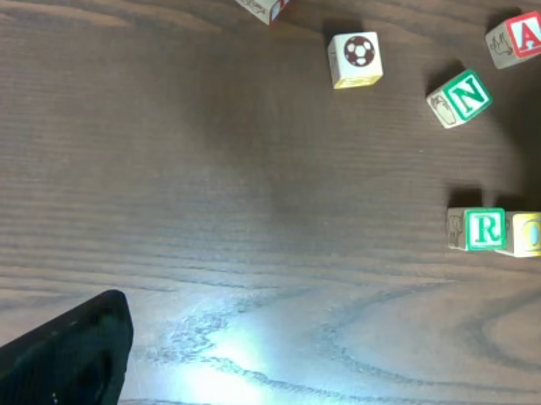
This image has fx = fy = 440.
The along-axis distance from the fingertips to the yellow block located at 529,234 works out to 0.183 metres.
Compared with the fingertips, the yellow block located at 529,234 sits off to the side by 0.138 metres right.
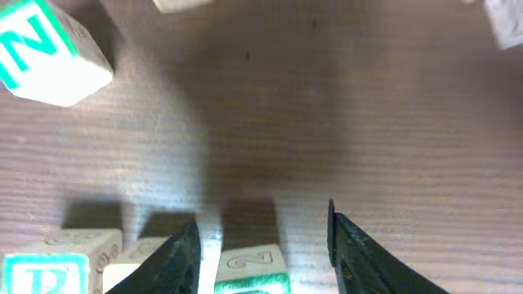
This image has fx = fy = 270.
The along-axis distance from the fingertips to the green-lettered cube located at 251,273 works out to 0.006 metres.
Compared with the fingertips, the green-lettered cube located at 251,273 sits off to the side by 0.003 metres left.
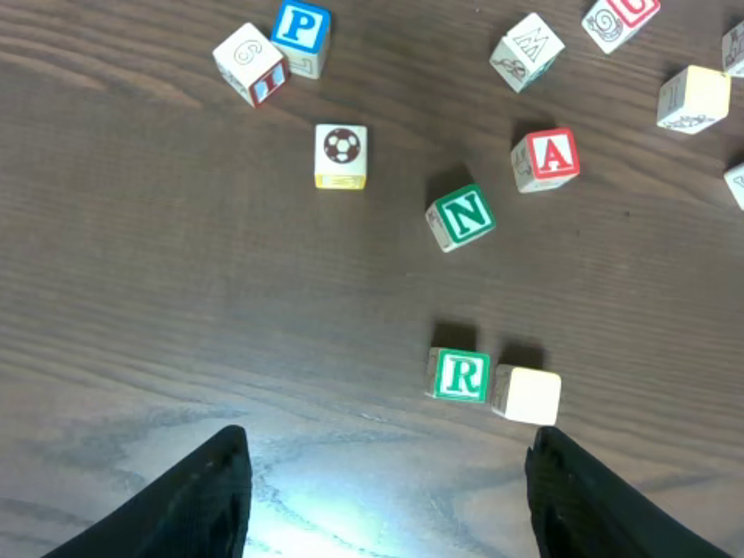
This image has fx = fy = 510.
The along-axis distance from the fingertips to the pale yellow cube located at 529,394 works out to 0.158 metres.
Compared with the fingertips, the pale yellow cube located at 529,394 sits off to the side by 0.082 metres right.
